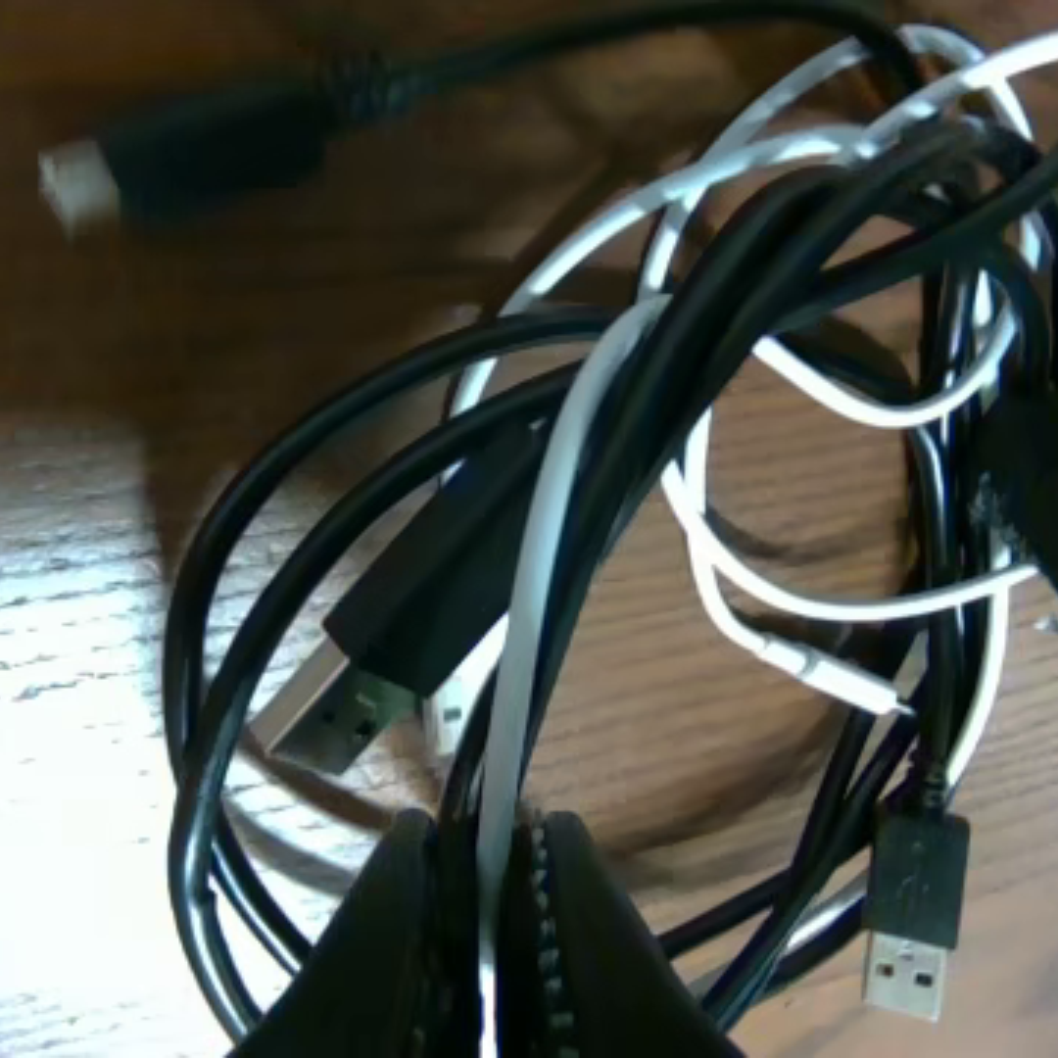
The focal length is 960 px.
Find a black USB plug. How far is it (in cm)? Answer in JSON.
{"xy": [918, 856], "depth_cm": 17.6}
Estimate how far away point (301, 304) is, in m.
0.111
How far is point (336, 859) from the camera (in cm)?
14.3
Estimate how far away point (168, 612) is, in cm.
11.3
